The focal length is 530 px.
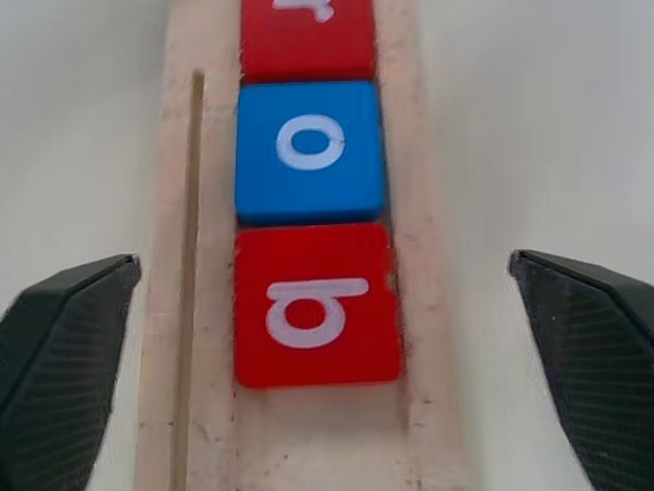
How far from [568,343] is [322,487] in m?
0.051

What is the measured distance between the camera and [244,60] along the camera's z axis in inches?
4.70

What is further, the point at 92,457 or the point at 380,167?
the point at 380,167

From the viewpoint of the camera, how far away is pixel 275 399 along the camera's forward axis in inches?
4.10

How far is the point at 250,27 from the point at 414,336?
3.11 inches

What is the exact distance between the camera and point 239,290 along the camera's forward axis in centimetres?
10.1

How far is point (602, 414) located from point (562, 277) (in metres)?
0.021

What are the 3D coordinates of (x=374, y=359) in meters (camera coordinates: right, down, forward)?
(0.008, 0.020, 0.097)

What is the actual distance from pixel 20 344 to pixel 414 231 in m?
0.076

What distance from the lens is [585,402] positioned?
8.1 centimetres

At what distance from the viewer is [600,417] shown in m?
0.077

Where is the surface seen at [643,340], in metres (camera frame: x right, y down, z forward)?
(0.039, 0.012, 0.068)

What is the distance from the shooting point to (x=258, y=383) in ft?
0.315

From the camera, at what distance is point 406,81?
0.406ft

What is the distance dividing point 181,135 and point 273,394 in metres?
0.061

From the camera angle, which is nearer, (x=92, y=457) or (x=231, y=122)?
(x=92, y=457)

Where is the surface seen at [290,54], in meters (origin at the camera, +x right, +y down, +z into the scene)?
(-0.008, -0.043, 0.119)

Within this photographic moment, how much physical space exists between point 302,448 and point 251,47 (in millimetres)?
87

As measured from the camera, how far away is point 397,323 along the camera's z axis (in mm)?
101

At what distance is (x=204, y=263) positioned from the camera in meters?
0.110

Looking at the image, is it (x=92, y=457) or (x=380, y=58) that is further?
(x=380, y=58)
